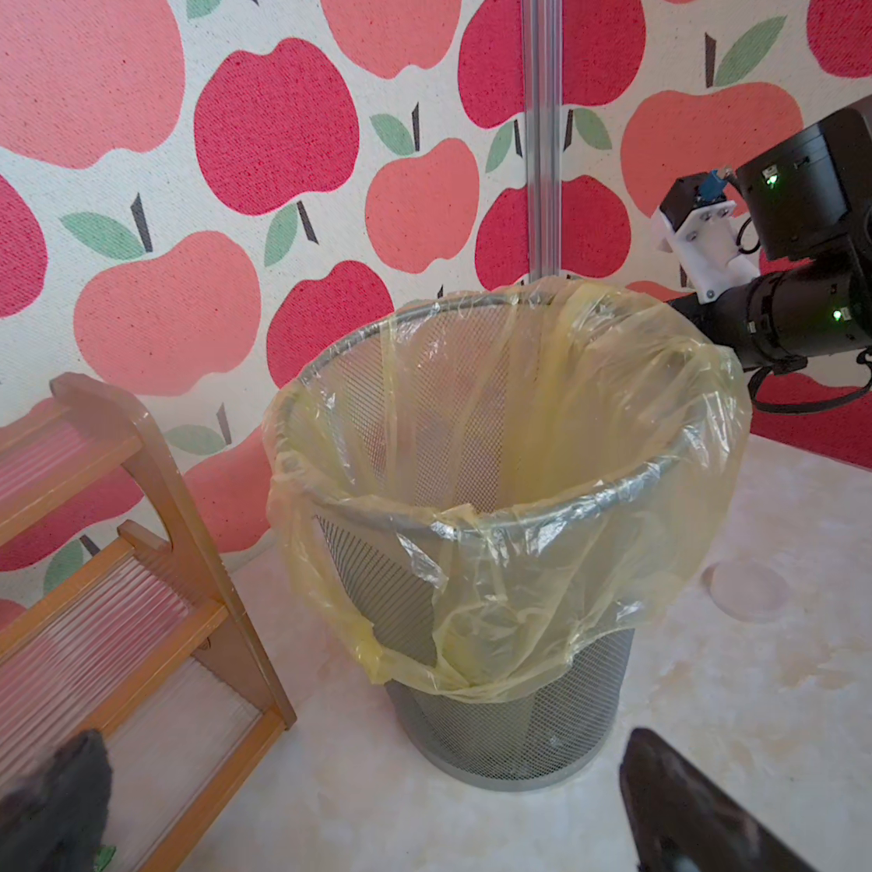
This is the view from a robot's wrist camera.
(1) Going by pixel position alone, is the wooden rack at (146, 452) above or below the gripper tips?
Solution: In the photo, the wooden rack at (146, 452) is above the gripper tips.
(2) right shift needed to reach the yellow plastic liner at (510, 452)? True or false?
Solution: true
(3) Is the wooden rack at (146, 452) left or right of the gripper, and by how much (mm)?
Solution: 121 mm left or so.
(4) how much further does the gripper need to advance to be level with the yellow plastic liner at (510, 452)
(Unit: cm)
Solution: Estimated 32.3 cm.
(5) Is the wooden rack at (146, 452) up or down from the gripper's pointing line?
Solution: You'd move down.
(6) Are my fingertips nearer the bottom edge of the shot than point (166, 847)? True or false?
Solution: False.
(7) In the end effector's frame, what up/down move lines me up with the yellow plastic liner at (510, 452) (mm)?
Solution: You'd move 103 mm down.
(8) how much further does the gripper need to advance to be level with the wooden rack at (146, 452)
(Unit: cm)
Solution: Around 19.5 cm to go.
